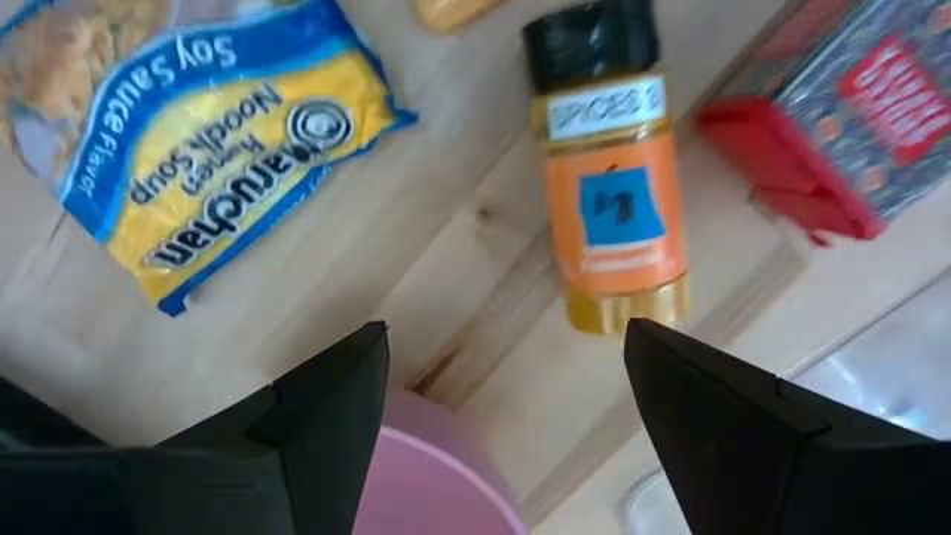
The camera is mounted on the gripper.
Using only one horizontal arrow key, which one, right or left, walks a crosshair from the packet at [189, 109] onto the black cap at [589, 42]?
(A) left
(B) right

(B)

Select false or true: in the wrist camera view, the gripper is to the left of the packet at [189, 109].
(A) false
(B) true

(A)

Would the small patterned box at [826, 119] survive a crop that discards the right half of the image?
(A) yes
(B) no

(B)

